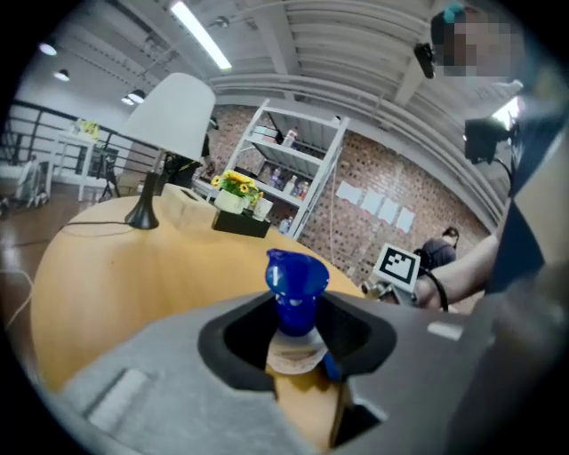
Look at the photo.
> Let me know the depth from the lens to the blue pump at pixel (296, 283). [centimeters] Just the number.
9.3
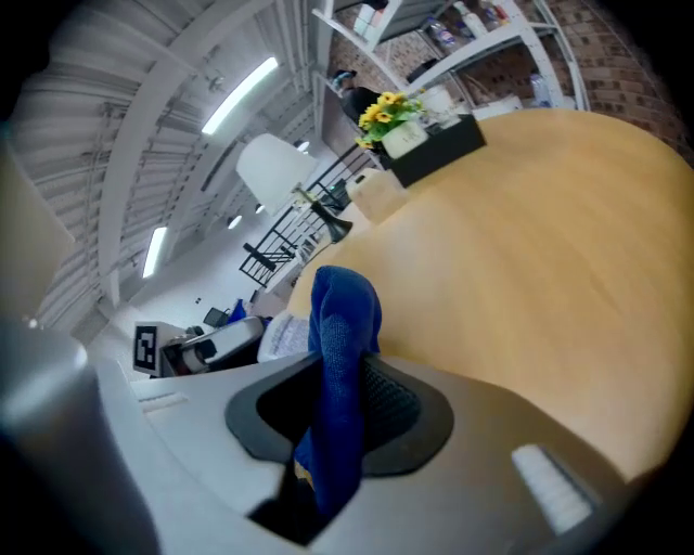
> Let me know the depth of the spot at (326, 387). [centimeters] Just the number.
8.4
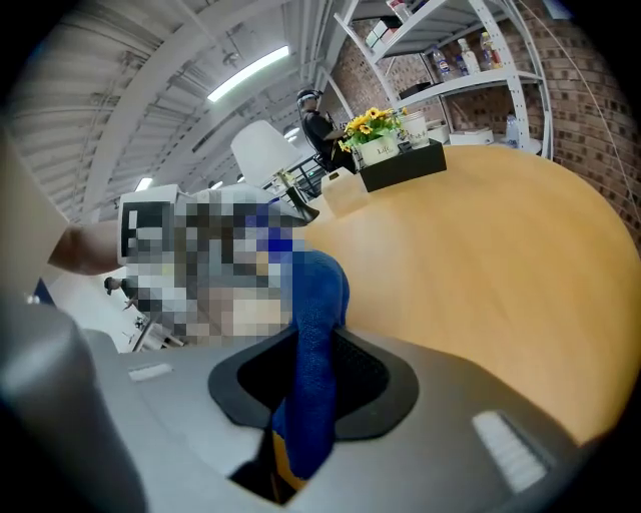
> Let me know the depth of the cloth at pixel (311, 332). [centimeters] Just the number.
8.9
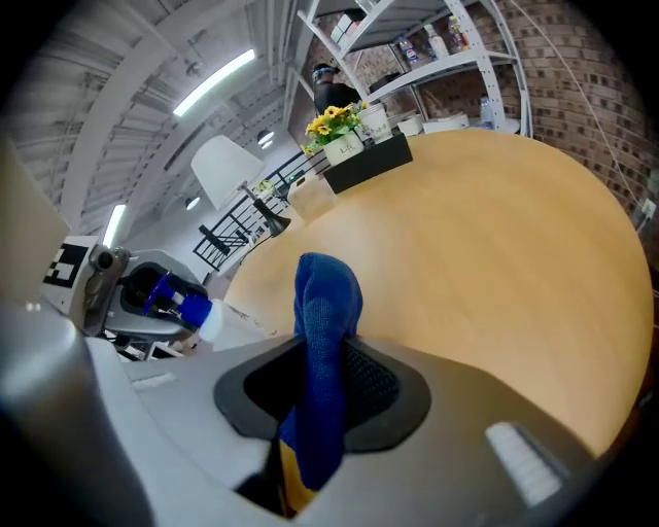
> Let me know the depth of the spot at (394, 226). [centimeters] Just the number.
23.2
